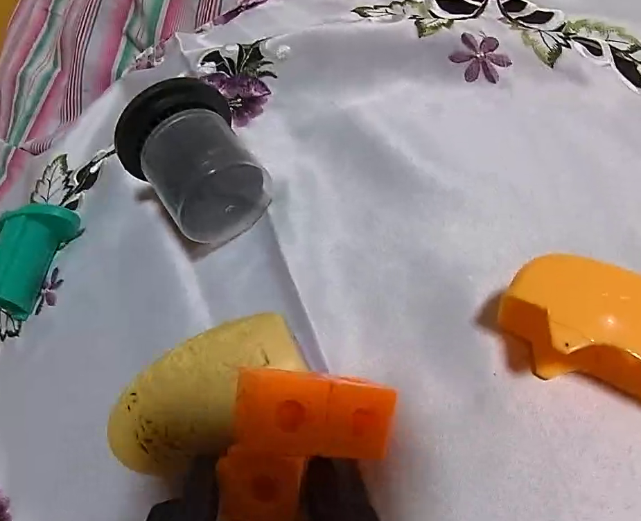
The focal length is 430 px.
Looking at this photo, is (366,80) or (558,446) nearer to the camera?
(558,446)

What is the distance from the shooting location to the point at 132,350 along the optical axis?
16.5 centimetres

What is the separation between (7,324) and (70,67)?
39.3 centimetres

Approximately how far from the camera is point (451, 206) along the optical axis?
0.15 metres

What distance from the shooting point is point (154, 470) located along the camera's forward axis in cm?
11.7

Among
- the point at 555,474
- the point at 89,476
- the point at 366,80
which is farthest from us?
the point at 366,80

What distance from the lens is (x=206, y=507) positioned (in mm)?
77

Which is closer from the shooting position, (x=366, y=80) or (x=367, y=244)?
(x=367, y=244)

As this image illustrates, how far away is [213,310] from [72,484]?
9.8 centimetres

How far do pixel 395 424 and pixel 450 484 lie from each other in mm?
25

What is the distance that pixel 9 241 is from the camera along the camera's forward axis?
0.640 feet

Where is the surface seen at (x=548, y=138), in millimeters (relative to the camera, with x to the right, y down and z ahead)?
(97, -56, 158)

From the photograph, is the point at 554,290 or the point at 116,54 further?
the point at 116,54

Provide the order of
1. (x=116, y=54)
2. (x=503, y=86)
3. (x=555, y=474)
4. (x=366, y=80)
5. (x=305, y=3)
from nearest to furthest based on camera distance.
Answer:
1. (x=555, y=474)
2. (x=503, y=86)
3. (x=366, y=80)
4. (x=305, y=3)
5. (x=116, y=54)

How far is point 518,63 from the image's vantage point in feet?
0.60

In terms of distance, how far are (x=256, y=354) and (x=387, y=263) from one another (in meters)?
0.06

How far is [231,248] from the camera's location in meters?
0.18

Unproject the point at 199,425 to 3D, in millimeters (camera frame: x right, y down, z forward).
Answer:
(-35, 47, 113)

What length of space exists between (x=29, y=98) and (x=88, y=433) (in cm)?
51.6

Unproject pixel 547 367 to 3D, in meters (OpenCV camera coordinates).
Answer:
(0.067, 0.027, 0.110)

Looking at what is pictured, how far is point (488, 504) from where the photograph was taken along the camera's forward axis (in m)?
0.10

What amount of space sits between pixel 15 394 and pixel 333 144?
205mm

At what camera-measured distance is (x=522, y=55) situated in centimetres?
18.2
